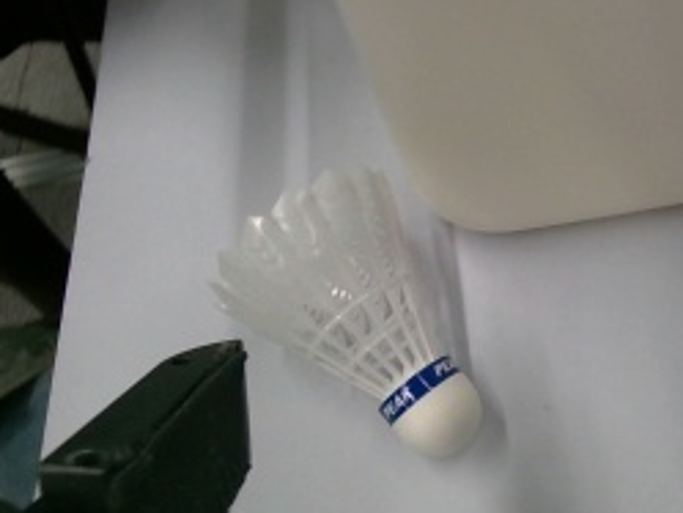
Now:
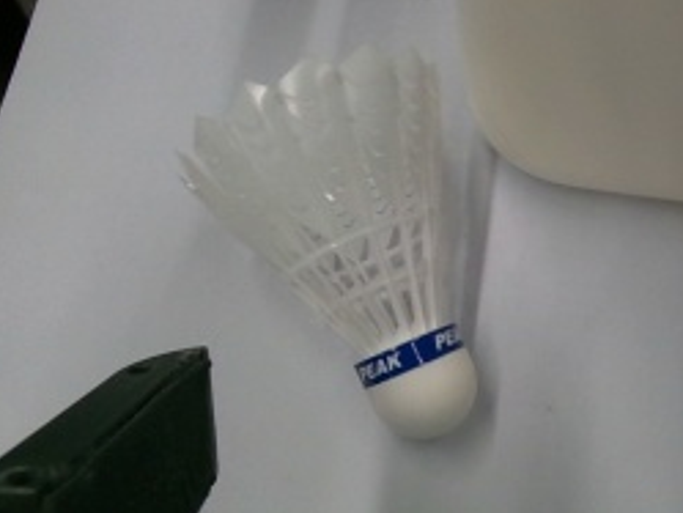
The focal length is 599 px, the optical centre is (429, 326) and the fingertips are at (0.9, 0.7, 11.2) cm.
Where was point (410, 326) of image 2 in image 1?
[413, 364]
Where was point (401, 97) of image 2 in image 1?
[361, 198]
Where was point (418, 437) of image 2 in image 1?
[442, 455]
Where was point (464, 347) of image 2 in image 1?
[461, 372]
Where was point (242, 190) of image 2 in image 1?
[263, 293]
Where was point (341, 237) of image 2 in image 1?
[342, 309]
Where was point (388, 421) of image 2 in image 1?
[414, 447]
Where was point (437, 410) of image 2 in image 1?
[452, 427]
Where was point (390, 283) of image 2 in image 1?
[389, 335]
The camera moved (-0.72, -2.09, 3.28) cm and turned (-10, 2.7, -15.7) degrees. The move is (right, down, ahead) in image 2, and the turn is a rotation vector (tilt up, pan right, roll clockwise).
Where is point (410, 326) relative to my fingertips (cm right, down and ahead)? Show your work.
Match in image 1: (413, 364)
Lens distortion: small
With the camera's turn undone = (413, 364) rotated by (10, -2.7, 15.7) degrees = (389, 251)
Parallax in y = 251 - 326 = -75 px
Pixels from centre = 251 - 326 = -75 px
Depth = (focal length * move down - pixels from centre * move ahead) / parallax = (599 * (-2.09) - (-75) * 3.28) / (-75) = (-1251.91 - (-246)) / (-75) = -1005.91 / (-75) = 13.4 cm
Right of the camera = (x - centre x) * depth / focal length = (410 - 429) * 13.4 / 599 = -0.4 cm
Down from the camera = (y - centre y) * depth / focal length = (326 - 326) * 13.4 / 599 = 0.0 cm
Offset = (right, down, depth) - fingertips = (-0.4, 0.0, 13.4) - (0.9, 0.7, 11.2) = (-1.3, -0.7, 2.2) cm
Between the fingers? no
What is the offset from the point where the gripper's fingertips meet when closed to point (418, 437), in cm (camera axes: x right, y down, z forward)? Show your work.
Match in image 1: (442, 455)
Lens distortion: small
With the camera's turn undone = (442, 455) rotated by (10, -2.7, 15.7) degrees = (393, 345)
Parallax in y = 345 - 437 = -92 px
Pixels from centre = 345 - 326 = 19 px
Depth = (focal length * move down - pixels from centre * move ahead) / parallax = (599 * (-2.09) - 19 * 3.28) / (-92) = (-1251.91 - 62.32) / (-92) = -1314.23 / (-92) = 14.3 cm
Right of the camera = (x - centre x) * depth / focal length = (418 - 429) * 14.3 / 599 = -0.3 cm
Down from the camera = (y - centre y) * depth / focal length = (437 - 326) * 14.3 / 599 = 2.6 cm
Offset = (right, down, depth) - fingertips = (-0.3, 2.6, 14.3) - (0.9, 0.7, 11.2) = (-1.2, 1.9, 3.1) cm
Between the fingers? no
